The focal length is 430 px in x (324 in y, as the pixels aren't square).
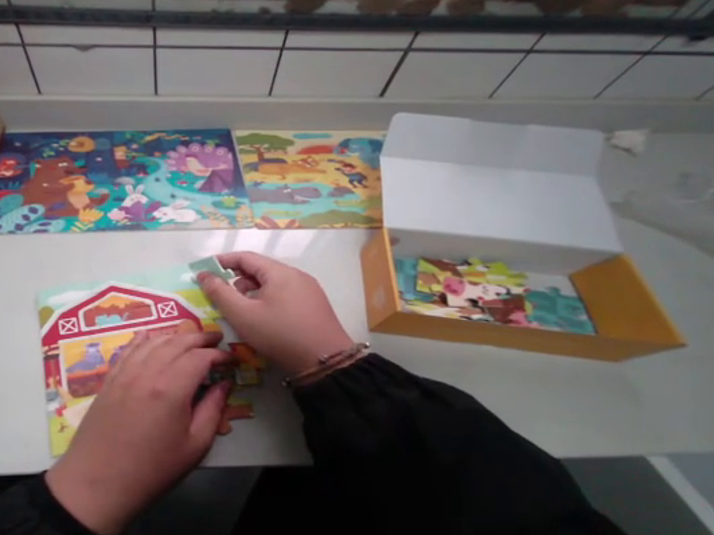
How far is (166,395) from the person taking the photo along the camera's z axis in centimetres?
26.7

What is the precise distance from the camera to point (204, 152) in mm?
532

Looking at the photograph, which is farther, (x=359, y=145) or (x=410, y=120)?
(x=359, y=145)

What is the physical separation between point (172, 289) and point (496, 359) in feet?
0.983

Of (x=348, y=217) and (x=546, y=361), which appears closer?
(x=546, y=361)

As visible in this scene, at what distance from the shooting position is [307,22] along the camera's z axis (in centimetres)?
48.2

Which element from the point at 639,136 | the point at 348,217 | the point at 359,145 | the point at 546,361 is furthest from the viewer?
the point at 639,136

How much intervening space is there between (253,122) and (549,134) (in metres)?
0.329

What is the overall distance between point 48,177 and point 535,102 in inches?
26.42

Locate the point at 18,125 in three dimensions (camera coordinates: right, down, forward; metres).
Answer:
(-0.429, -0.254, 0.449)

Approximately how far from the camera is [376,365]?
1.074 ft

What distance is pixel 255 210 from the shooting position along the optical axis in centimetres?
49.0

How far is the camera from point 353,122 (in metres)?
0.639

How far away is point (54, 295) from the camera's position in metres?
0.338

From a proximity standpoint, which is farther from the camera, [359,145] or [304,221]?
[359,145]

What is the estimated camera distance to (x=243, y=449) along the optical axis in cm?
32.4

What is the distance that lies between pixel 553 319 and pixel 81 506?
0.454 m

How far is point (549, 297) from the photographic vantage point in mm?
534

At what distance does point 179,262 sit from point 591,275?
0.404 meters

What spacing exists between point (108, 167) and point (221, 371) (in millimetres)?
357

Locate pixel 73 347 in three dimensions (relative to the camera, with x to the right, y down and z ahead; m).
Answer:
(-0.233, 0.095, 0.317)

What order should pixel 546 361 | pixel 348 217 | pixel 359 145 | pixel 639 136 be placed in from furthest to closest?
pixel 639 136
pixel 359 145
pixel 348 217
pixel 546 361

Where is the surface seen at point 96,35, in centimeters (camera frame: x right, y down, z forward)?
(-27.3, -34.6, 39.7)
